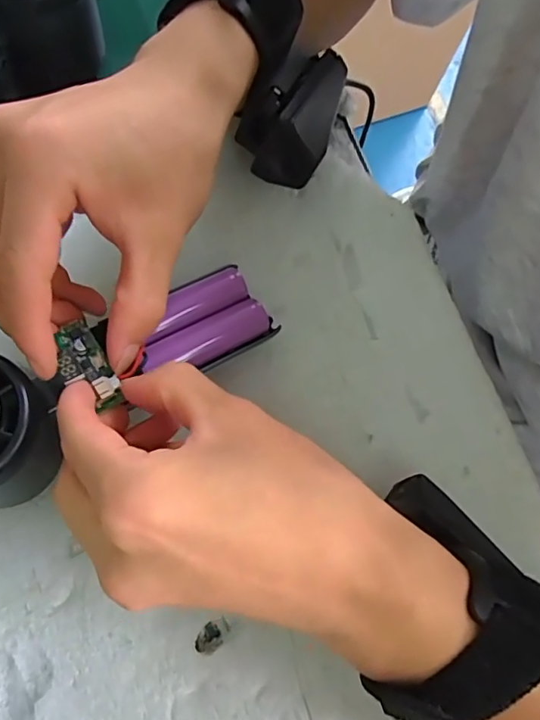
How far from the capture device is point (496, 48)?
270 millimetres

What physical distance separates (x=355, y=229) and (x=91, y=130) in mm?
153

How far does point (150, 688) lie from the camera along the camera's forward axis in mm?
199

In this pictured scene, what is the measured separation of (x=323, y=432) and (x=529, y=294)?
0.432 ft

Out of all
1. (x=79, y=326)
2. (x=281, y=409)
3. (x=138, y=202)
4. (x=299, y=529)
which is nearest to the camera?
(x=299, y=529)

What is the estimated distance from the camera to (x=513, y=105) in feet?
0.998

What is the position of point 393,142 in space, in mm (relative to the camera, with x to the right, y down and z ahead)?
(267, -482, 1294)

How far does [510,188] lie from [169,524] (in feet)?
0.777

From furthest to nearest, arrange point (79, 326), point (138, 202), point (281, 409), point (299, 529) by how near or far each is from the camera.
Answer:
1. point (281, 409)
2. point (79, 326)
3. point (138, 202)
4. point (299, 529)

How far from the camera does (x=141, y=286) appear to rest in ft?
0.627

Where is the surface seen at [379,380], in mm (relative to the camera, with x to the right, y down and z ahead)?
(50, 12, 260)

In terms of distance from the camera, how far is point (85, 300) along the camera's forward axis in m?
0.222

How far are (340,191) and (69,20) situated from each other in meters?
0.161

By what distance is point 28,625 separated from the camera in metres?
0.198

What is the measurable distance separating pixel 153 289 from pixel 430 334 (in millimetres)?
145

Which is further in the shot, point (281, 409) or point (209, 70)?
point (281, 409)

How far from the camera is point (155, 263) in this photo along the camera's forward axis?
7.61 inches

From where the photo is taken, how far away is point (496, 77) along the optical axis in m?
0.283

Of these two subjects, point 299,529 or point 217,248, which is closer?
point 299,529

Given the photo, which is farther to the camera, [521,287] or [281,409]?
[521,287]

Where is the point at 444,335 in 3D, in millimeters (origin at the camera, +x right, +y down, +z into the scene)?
(83, -9, 272)

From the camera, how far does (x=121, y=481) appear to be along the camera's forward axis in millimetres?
138

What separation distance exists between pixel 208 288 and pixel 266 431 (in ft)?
0.320
